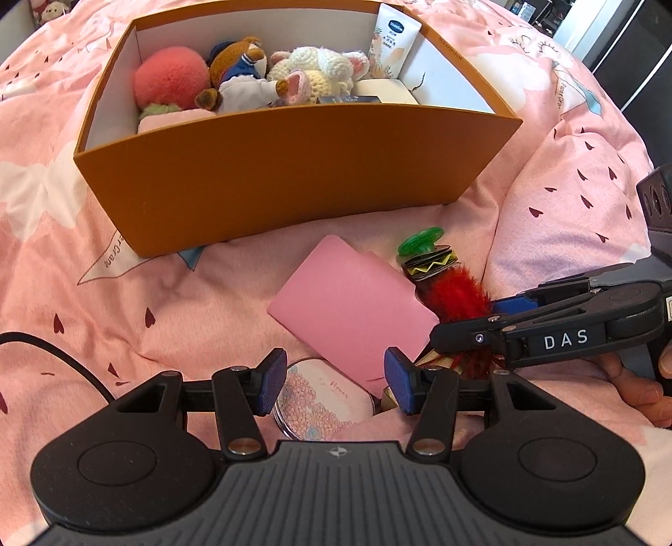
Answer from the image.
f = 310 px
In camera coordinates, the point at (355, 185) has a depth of 22 cm.
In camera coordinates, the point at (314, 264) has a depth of 21 cm.
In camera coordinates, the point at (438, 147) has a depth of 20 cm.
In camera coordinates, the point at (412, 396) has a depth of 10 cm.
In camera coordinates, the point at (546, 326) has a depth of 11 cm.
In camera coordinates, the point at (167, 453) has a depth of 5 cm.
